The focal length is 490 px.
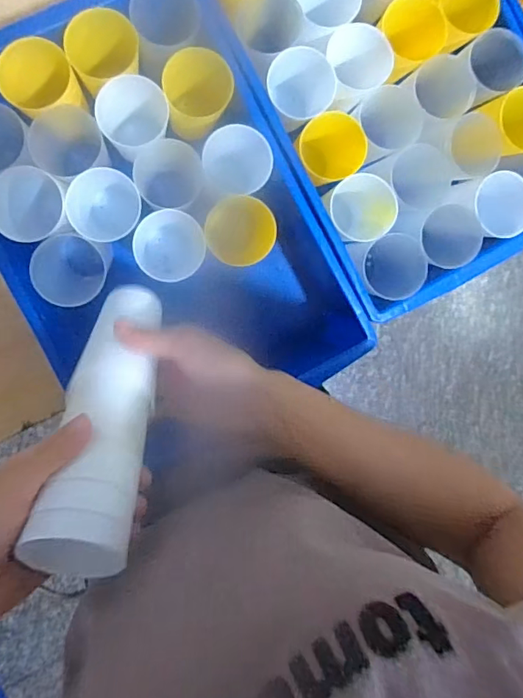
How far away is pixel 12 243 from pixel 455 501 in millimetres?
405

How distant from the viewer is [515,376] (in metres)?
1.482

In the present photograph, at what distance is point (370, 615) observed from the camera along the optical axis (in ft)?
0.747

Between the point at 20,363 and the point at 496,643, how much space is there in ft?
1.620

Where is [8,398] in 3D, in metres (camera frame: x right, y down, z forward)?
(-0.280, 0.049, 0.538)

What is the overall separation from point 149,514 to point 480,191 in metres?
0.406

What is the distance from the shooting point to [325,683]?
211mm

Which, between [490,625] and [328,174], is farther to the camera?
[328,174]

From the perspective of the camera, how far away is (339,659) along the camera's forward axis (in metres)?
0.216

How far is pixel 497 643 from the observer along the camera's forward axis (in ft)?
0.710

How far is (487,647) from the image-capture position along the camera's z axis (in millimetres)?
215

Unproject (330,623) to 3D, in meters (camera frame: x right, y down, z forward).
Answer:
(0.027, 0.108, 0.227)

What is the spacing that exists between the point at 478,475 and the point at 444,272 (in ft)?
0.617

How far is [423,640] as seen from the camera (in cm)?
21.9

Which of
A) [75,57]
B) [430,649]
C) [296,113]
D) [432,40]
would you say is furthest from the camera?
[296,113]

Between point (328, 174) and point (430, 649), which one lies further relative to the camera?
point (328, 174)

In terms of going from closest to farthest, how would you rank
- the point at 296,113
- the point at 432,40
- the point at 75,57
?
the point at 75,57 → the point at 432,40 → the point at 296,113

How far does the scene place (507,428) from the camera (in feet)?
4.935

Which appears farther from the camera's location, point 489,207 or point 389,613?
point 489,207

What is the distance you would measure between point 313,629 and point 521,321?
1412mm

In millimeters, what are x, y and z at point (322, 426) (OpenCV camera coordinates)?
(45, 53, 393)

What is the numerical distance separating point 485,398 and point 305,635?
1385 mm

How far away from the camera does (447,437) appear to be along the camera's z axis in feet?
4.853
